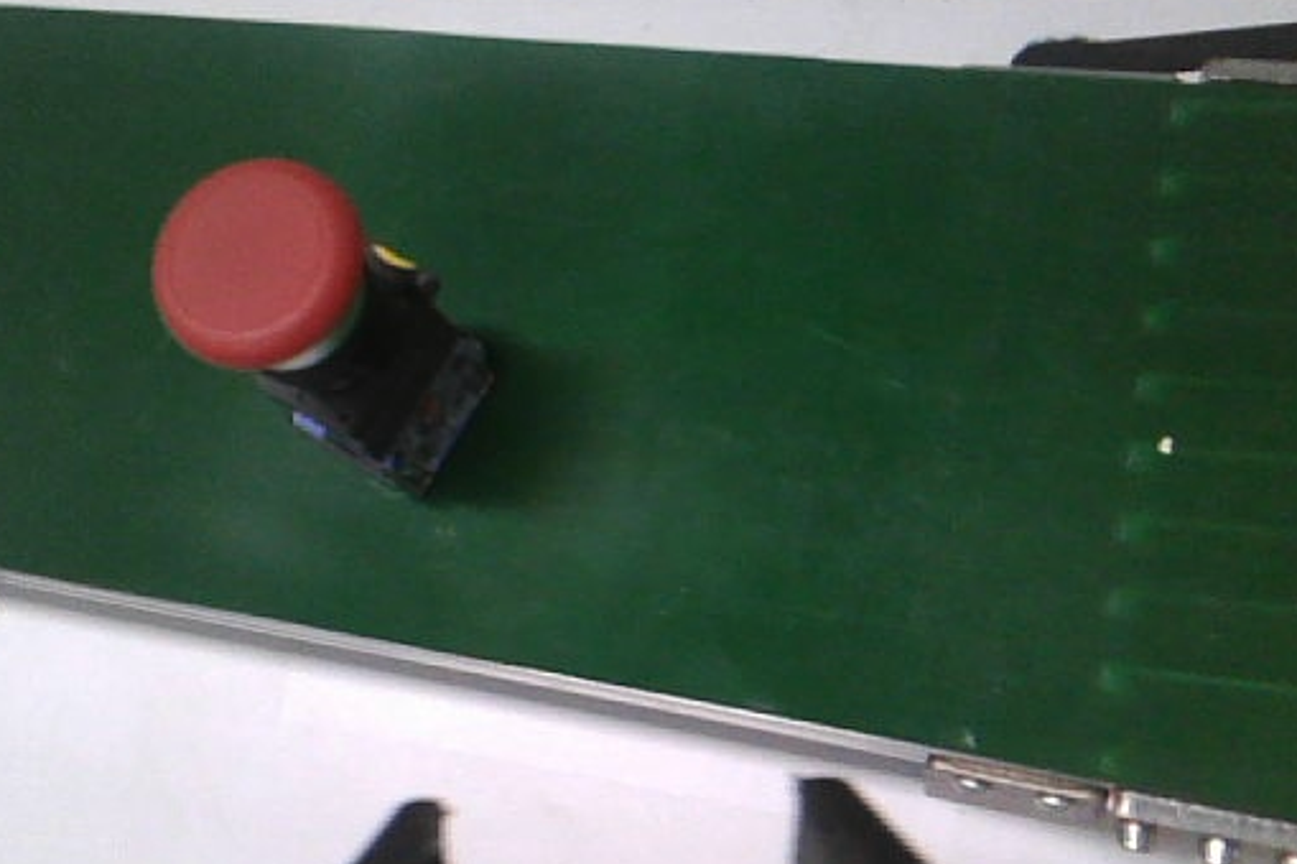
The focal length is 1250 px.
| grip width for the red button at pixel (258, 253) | 3 centimeters |
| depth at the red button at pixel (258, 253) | 20 centimeters |
